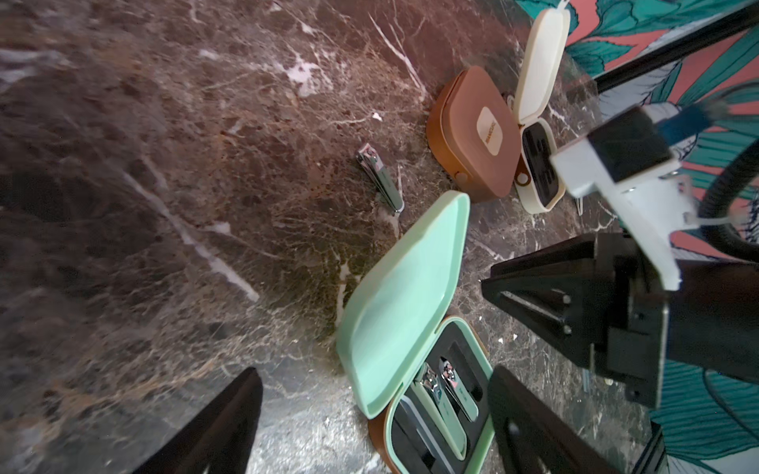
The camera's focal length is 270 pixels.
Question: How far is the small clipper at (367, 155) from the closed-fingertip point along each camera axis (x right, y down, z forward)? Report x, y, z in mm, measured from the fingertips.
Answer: (-4, -102, 102)

